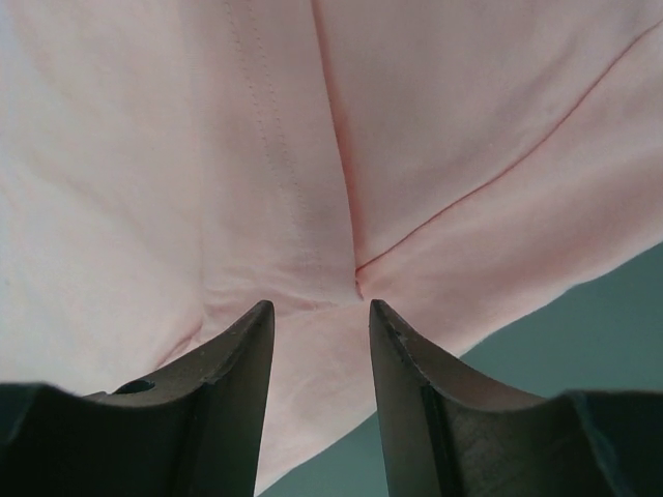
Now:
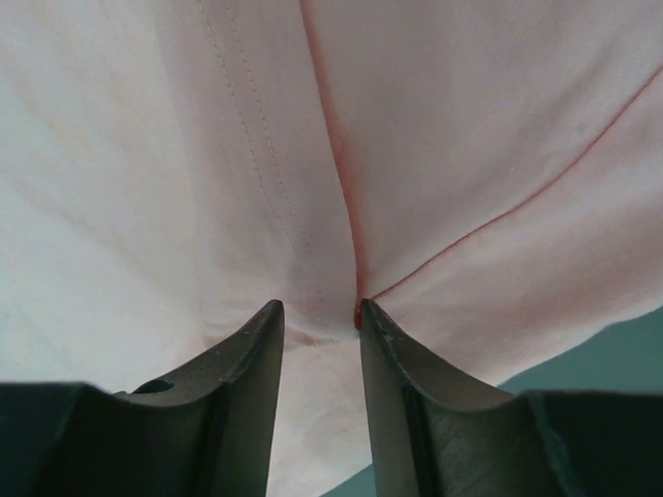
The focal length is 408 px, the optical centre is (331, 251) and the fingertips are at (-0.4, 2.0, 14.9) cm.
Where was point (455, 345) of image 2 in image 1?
[435, 309]
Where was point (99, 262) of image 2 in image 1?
[103, 231]
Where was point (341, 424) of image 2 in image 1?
[329, 387]
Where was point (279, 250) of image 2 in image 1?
[280, 218]
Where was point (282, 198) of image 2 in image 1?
[286, 167]
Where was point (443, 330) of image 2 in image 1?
[425, 296]
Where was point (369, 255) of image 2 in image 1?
[363, 224]
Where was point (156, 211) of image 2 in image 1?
[164, 181]
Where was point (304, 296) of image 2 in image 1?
[304, 263]
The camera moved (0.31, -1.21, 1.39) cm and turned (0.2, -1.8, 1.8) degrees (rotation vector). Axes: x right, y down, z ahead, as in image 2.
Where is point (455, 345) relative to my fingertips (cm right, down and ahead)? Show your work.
Same point in image 1: (435, 309)
Lens distortion: small
With the camera's turn undone = (435, 309) rotated by (-0.2, 1.8, -1.8) degrees = (451, 307)
Shift in y = 307 − 345 = -38 px
Pixels from centre = 307 − 251 = 56 px
Depth = (focal length × move down − pixels from centre × move ahead) ÷ shift = (408 × (-1.21) − 56 × 1.39) ÷ (-38) = (-493.68 − 77.84) ÷ (-38) = -571.52 ÷ (-38) = 15.0 cm
Right of the camera = (x − centre x) × depth ÷ focal length = (455 − 331) × 15.0 ÷ 408 = 4.6 cm
Down from the camera = (y − centre y) × depth ÷ focal length = (345 − 251) × 15.0 ÷ 408 = 3.5 cm
From the fingertips = (right, down, depth) − fingertips = (4.6, 3.5, 15.0) − (-0.4, 2.0, 14.9) = (5.0, 1.5, 0.1) cm
Between the fingers? no
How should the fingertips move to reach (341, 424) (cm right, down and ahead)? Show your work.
Same point in image 1: (329, 387)
Lens distortion: small
With the camera's turn undone = (329, 387) rotated by (-0.2, 1.8, -1.8) degrees = (346, 388)
Shift in y = 388 − 424 = -36 px
Pixels from centre = 388 − 251 = 137 px
Depth = (focal length × move down − pixels from centre × move ahead) ÷ shift = (408 × (-1.21) − 137 × 1.39) ÷ (-36) = (-493.68 − 190.43) ÷ (-36) = -684.11 ÷ (-36) = 19.0 cm
Right of the camera = (x − centre x) × depth ÷ focal length = (341 − 331) × 19.0 ÷ 408 = 0.5 cm
Down from the camera = (y − centre y) × depth ÷ focal length = (424 − 251) × 19.0 ÷ 408 = 8.1 cm
From the fingertips = (right, down, depth) − fingertips = (0.5, 8.1, 19.0) − (-0.4, 2.0, 14.9) = (0.9, 6.1, 4.1) cm
Between the fingers? no
